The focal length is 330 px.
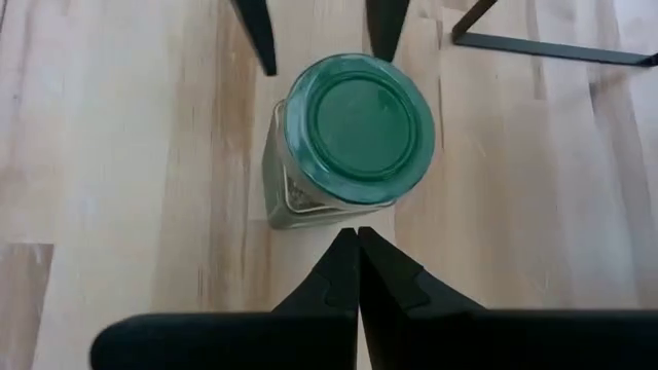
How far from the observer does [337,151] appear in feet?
0.30

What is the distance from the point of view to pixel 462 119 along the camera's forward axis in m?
0.23

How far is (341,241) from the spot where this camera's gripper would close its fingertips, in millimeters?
19

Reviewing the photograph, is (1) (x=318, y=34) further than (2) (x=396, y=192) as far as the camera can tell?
Yes

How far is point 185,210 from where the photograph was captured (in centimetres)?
18.0

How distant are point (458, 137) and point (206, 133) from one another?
0.17m

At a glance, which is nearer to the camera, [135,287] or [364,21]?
[135,287]

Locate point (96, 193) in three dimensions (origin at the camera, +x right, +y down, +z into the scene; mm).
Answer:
(-119, 4, 171)

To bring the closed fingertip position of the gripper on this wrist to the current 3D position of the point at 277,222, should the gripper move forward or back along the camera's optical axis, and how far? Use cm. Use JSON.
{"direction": "forward", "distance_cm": 7.3}

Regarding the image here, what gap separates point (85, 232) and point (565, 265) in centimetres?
29.7

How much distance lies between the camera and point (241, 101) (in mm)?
200

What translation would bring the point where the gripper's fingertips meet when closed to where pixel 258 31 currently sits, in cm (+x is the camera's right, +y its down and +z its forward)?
(-3.3, -7.0, 0.3)

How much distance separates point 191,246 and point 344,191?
12.1 cm

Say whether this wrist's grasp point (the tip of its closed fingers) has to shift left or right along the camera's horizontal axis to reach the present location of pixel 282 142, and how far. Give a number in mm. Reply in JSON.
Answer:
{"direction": "left", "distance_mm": 23}

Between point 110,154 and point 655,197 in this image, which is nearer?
point 110,154

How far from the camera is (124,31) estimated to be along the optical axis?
0.19m

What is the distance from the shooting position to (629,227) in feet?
0.83

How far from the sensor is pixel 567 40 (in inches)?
10.89

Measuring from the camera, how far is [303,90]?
93mm

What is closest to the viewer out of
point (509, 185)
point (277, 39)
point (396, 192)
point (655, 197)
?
point (396, 192)

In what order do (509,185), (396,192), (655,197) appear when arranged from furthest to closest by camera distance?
(655,197)
(509,185)
(396,192)

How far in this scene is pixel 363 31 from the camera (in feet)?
0.76

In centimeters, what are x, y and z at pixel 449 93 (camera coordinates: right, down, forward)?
(8.8, -6.6, 23.7)

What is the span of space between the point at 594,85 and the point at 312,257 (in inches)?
10.76

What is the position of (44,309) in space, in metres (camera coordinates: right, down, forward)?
(-0.133, 0.059, 0.157)

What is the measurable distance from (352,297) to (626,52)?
369 mm
